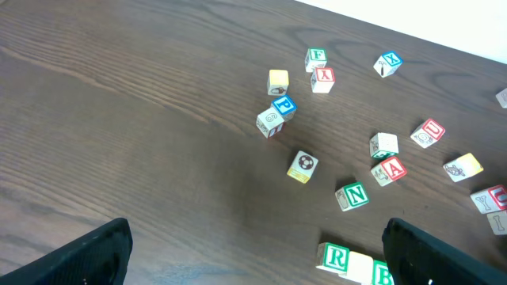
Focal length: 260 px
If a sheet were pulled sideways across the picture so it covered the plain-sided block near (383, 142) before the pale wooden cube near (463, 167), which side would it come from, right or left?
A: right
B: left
B: left

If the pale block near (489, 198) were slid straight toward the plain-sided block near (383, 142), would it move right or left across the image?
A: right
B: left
B: left

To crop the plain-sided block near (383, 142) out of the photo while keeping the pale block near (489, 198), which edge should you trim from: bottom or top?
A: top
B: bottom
A: top

